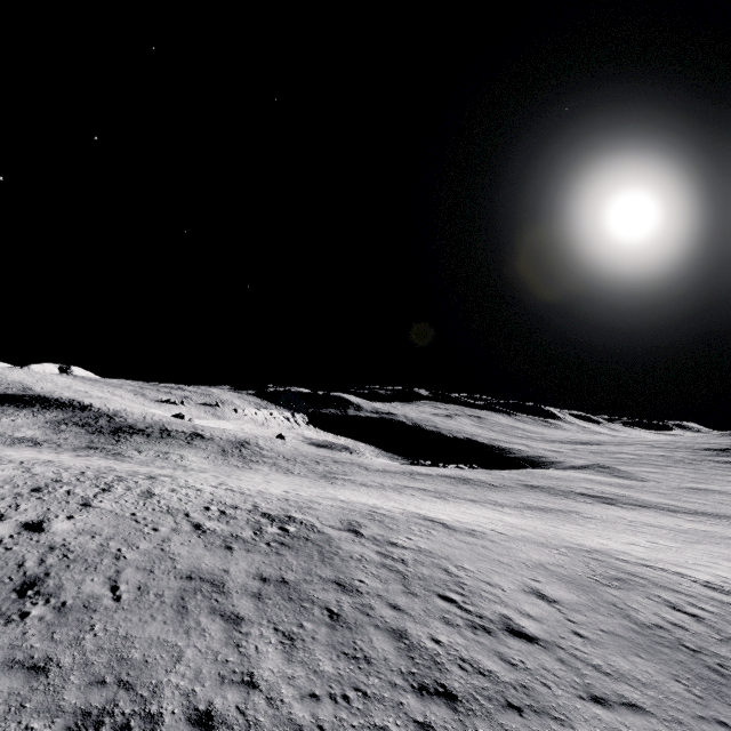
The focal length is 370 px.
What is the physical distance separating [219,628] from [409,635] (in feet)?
15.8

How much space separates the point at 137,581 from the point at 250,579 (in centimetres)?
318

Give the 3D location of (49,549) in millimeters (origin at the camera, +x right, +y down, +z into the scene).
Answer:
(-10247, 5985, 11859)

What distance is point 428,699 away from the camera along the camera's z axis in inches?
297

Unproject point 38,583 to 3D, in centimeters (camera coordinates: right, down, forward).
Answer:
(-902, 599, 1007)

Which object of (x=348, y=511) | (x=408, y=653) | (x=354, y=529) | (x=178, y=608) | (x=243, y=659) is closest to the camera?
(x=243, y=659)

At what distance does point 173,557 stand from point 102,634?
154 inches

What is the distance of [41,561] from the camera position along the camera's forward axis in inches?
439

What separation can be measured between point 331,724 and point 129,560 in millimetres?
8656

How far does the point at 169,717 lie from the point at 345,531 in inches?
434

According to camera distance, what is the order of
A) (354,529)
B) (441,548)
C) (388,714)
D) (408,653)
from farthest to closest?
1. (354,529)
2. (441,548)
3. (408,653)
4. (388,714)

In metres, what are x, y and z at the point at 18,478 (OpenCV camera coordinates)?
(-18.15, 5.89, 19.14)

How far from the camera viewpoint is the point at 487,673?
8477 mm

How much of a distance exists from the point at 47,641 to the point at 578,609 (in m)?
14.6

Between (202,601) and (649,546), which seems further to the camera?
(649,546)

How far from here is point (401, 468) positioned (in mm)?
59281

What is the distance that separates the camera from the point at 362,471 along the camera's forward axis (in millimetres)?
53188

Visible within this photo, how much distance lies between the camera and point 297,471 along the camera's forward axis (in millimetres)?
48281

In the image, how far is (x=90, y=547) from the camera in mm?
12328

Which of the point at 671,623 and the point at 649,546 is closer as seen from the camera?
the point at 671,623

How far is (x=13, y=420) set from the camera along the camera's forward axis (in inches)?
2447

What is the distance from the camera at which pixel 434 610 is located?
10.9 metres
